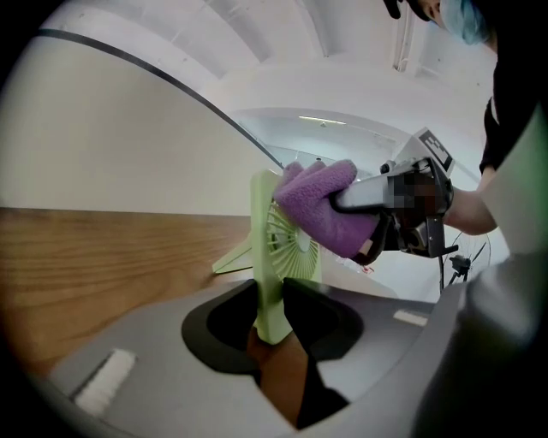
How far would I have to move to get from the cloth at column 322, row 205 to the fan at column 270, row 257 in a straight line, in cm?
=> 6 centimetres
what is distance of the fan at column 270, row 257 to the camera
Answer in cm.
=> 10 centimetres
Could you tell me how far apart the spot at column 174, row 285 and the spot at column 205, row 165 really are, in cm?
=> 27 centimetres
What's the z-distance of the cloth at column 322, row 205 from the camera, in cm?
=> 11 centimetres
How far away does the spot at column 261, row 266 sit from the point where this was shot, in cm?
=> 10 centimetres
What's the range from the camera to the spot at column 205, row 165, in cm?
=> 28 centimetres
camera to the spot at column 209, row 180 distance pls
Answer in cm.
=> 31 centimetres
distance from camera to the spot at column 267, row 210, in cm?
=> 11 centimetres
